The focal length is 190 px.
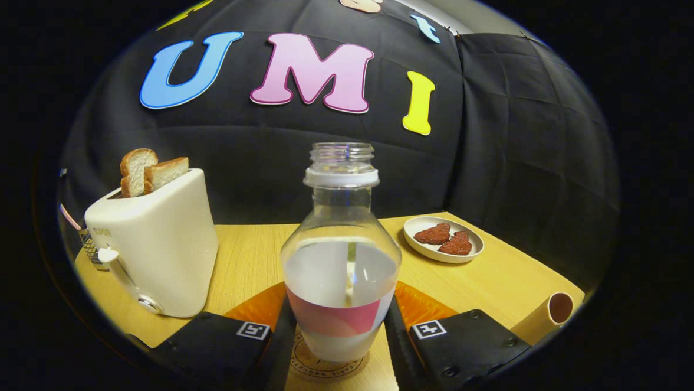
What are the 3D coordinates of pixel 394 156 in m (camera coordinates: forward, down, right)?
(0.637, -0.155, 0.162)

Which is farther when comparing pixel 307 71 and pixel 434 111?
pixel 434 111

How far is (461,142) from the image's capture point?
81.4 cm

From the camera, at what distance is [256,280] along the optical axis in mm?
234

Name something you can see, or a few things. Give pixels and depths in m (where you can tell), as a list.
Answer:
- round coaster (321, 365)
- table (244, 263): 0.271 m

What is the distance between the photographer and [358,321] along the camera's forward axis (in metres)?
0.079

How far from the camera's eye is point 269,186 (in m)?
0.482

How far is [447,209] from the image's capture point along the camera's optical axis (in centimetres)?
90.0

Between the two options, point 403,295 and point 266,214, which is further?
point 266,214

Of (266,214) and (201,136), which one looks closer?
(201,136)

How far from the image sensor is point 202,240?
20.9 cm

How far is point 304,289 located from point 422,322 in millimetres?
64

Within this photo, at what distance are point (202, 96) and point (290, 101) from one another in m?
0.245

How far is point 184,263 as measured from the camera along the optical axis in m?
0.134

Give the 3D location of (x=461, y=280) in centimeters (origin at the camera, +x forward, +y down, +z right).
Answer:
(26.2, 16.7, 20.2)

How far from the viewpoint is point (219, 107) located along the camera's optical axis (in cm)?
35.5

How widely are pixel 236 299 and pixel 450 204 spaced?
979 millimetres

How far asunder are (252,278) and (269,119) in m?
0.412
